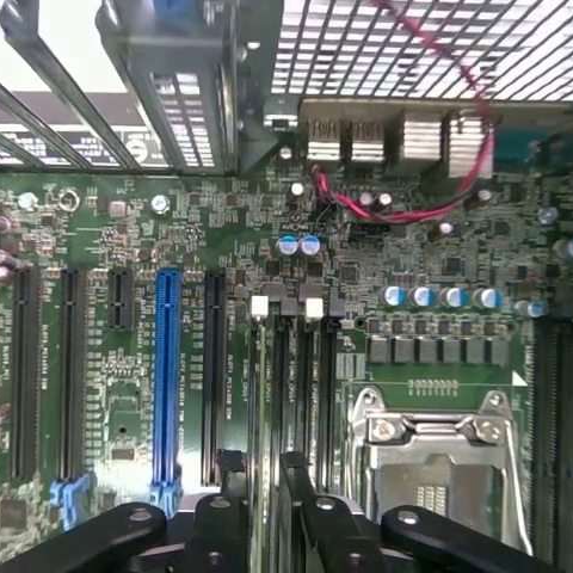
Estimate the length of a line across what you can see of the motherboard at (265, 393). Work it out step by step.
Actual size ≈ 15.0 cm
Endpoints: (259, 176), (270, 520)
Size in pixels = √((270 − 259)² + (520 − 176)²) = 344 px
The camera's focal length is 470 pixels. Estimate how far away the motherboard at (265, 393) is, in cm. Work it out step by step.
Depth = focal length × actual size / size in pixels = 470 × 15.0 / 344 = 20.5 cm
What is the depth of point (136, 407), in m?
0.20
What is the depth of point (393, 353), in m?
0.20
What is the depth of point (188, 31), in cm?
9.7
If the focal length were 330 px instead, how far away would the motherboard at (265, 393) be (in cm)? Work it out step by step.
Depth = focal length × actual size / size in pixels = 330 × 15.0 / 344 = 14.4 cm
